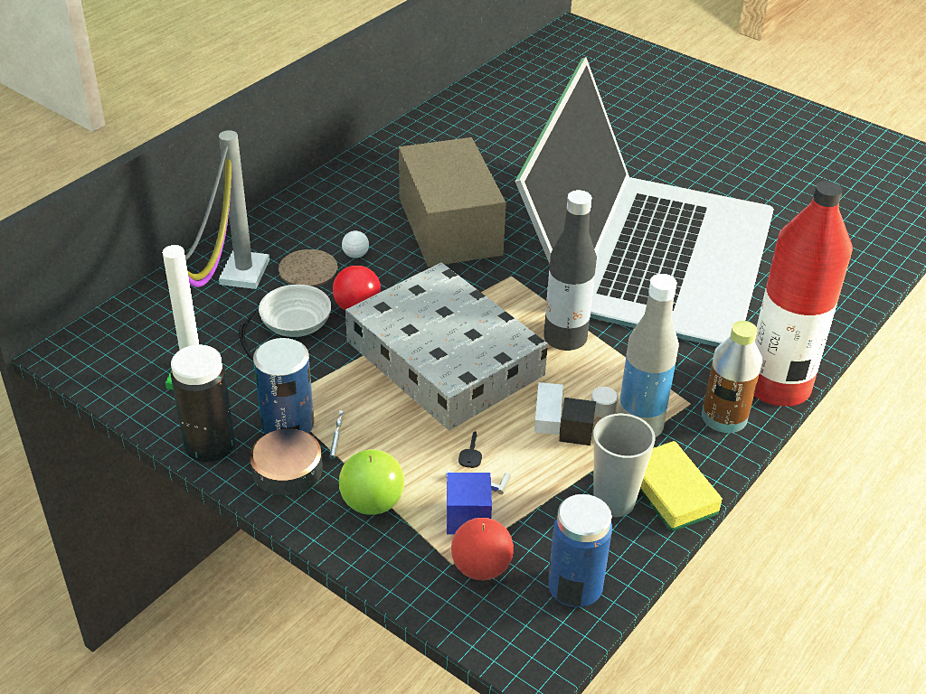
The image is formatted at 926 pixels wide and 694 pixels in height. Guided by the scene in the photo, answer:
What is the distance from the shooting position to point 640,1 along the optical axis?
3912mm

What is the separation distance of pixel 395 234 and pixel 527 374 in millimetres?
379

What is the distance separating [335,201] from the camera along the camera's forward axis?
6.348 ft

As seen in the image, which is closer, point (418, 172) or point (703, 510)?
point (703, 510)

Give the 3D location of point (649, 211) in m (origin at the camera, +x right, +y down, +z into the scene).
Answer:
(0.287, -0.209, 1.913)

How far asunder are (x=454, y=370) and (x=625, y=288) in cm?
33.7

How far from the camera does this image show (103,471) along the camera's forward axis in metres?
1.901

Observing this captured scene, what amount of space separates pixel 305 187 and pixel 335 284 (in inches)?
12.44

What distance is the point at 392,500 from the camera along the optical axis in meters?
1.431

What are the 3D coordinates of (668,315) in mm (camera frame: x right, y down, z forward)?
(240, -36, 1448)

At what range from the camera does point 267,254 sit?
180.8 centimetres

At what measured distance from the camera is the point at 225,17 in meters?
3.772

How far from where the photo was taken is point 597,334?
171.3 centimetres

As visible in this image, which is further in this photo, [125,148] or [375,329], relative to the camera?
[125,148]

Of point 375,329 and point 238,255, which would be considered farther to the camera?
point 238,255

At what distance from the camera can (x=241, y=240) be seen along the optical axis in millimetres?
1743

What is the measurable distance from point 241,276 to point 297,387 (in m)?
0.338
